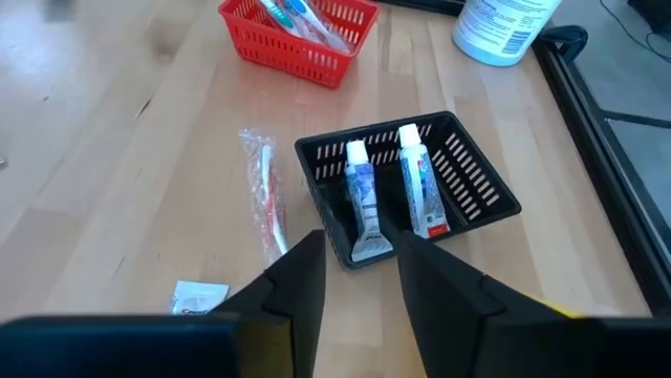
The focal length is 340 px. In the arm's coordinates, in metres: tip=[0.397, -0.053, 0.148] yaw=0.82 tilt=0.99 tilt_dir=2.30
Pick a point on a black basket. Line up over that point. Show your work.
Black basket: pixel (477, 190)
Where the gripper would land: (316, 344)
Gap right in the picture: about 0.134 m
Gap up in the picture: about 0.123 m
Picture right, in the arm's axes = (cos(yaw), sin(yaw)) = (cos(0.82), sin(0.82)) = (0.682, 0.731)
Picture up, in the arm's axes = (-sin(yaw), cos(yaw)) = (-0.731, 0.682)
Move = gap right * picture right + gap up * picture up = 0.134 * (0.682, 0.731) + 0.123 * (-0.731, 0.682) = (0.001, 0.182) m
Goal = tip + move = (0.397, -0.053) + (0.001, 0.182) = (0.398, 0.129) m
Length of the move = sqrt(0.001^2 + 0.182^2) = 0.182 m
Lined up to begin with (within 0.02 m)? 0.182 >= 0.02, so no
